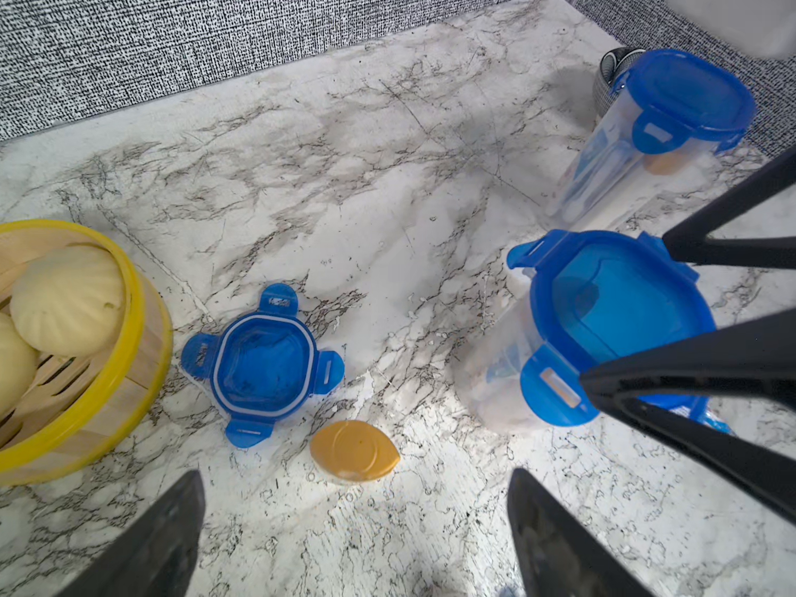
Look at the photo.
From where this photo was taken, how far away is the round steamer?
21.0 cm.
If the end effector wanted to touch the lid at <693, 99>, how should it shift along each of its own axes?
Right by 23.8 cm; up by 8.4 cm; forward by 21.0 cm.
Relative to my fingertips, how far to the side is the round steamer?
Left by 15.2 cm.
